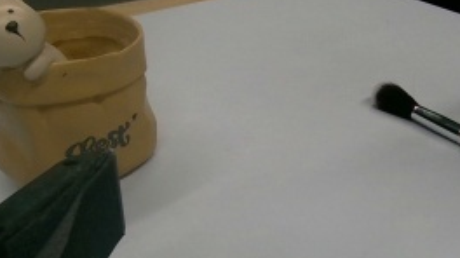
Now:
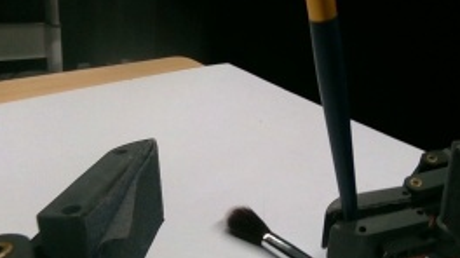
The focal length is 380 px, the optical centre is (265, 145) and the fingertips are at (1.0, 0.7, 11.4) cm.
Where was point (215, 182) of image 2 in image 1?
[354, 68]
